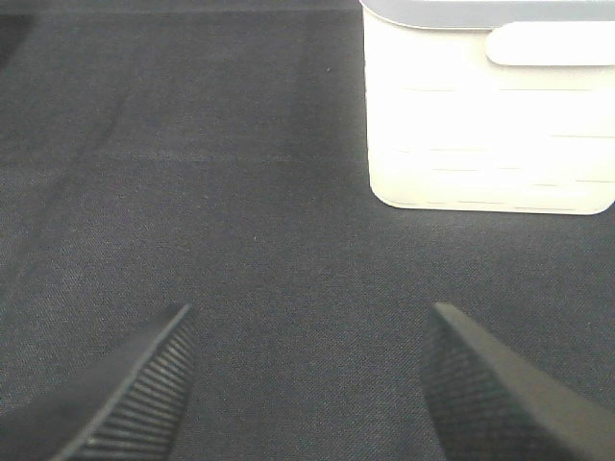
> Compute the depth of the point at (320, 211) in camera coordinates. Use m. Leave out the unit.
0.440
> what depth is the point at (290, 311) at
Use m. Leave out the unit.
0.379
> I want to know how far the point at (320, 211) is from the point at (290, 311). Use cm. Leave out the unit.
10.3
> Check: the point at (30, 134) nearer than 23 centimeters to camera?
Nope.
